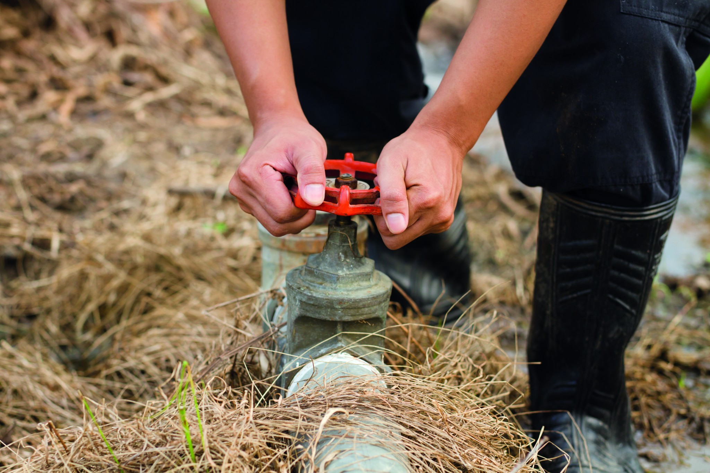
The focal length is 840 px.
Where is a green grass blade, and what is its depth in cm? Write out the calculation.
Pixel: (182, 411)
Edges: (182, 361), (192, 462)
Apparent span = sqrt((192 - 182)^2 + (462 - 361)^2) = 101 px
True span ≈ 8.3 cm
Distance = focal length * true span / apparent span = 840 * 8.3 / 101 = 69.0 cm
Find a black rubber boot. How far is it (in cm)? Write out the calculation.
Pixel: (422, 256)
Edges: (344, 141), (460, 315)
Apparent span = sqrt((460 - 344)^2 + (315 - 141)^2) = 209 px
True span ≈ 27.8 cm
Distance = focal length * true span / apparent span = 840 * 27.8 / 209 = 111.7 cm
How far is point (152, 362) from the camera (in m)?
1.04
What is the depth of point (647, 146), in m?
0.79
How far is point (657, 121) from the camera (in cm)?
78.4
